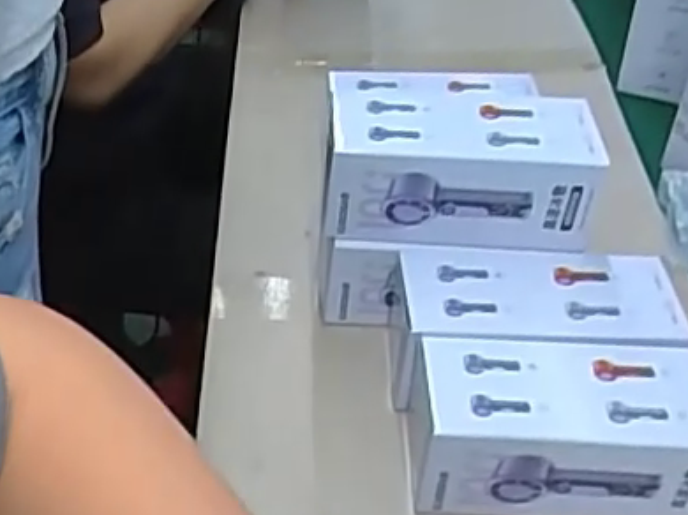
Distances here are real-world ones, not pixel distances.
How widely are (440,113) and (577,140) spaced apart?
84 millimetres

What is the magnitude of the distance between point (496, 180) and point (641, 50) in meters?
0.398

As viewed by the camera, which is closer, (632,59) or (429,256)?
(429,256)

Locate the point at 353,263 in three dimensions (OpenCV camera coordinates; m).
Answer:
(0.005, 0.003, 0.672)

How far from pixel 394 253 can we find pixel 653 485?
0.198 meters

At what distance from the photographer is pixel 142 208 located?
1.047m

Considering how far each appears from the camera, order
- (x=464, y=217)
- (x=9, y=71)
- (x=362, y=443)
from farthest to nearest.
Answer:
(x=362, y=443) > (x=464, y=217) > (x=9, y=71)

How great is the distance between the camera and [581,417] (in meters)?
0.577

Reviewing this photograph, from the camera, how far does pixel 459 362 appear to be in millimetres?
601

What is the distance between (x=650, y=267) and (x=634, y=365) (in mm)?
78

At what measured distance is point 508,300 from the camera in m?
0.640

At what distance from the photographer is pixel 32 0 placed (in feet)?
1.621

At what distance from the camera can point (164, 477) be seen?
0.942 feet

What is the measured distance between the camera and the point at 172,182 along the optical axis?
3.377 feet

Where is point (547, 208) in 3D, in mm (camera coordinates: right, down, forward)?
(122, -31, 641)

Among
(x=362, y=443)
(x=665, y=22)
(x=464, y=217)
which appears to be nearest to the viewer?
(x=464, y=217)

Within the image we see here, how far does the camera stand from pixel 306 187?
82.0 centimetres

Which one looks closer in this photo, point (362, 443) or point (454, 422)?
point (454, 422)

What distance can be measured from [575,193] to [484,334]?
10.1 centimetres

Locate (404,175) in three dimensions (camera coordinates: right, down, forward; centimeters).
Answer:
(3.6, -5.1, 62.9)

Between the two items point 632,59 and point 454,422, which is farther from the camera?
point 632,59

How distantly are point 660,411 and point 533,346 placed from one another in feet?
0.242

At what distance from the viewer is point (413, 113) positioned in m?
0.647
